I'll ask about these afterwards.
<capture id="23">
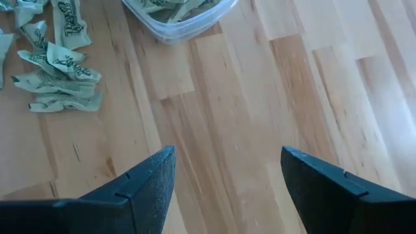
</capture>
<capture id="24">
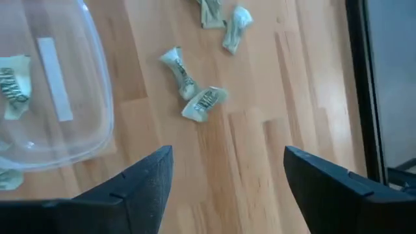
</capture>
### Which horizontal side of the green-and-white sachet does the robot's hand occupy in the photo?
right

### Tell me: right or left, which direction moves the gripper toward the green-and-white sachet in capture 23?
left

